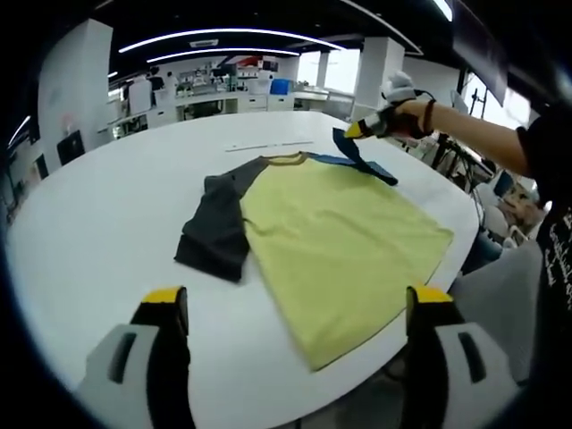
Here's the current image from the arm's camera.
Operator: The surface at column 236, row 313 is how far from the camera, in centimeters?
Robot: 17.9 cm
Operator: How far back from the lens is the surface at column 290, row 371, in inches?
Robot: 5.3 in
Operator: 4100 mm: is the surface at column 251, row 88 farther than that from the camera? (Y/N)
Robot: N
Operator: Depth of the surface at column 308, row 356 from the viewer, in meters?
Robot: 0.145 m
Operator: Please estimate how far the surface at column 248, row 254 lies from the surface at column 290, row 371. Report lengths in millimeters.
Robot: 159 mm
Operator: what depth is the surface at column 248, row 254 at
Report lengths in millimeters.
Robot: 245 mm
